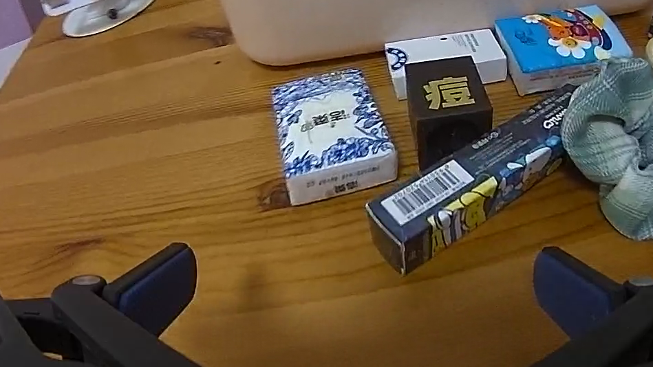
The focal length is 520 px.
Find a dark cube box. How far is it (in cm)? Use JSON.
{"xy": [448, 108], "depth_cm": 20.9}
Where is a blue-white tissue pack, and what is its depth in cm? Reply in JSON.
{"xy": [332, 135], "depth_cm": 21.8}
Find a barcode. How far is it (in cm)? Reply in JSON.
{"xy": [424, 193], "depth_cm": 18.7}
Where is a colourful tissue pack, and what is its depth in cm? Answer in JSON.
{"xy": [562, 46], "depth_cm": 24.6}
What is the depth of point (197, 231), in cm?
21.7
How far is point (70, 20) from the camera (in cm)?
39.9
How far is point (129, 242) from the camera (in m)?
0.215
